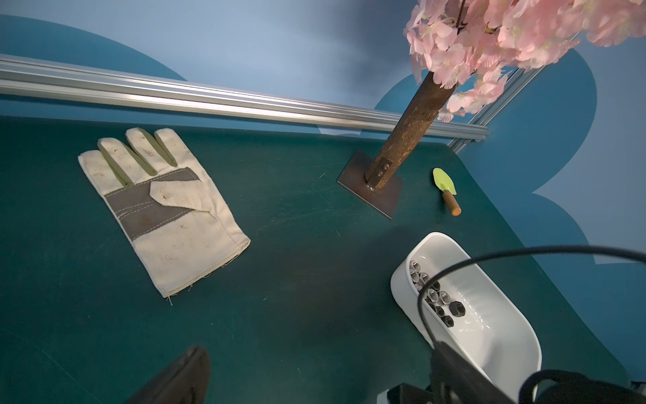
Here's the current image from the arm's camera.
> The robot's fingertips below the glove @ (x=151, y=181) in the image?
Yep
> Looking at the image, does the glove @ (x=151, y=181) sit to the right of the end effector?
Nope
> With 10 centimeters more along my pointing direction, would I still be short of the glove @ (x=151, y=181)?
Yep
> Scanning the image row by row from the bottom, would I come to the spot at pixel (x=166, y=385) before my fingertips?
Yep
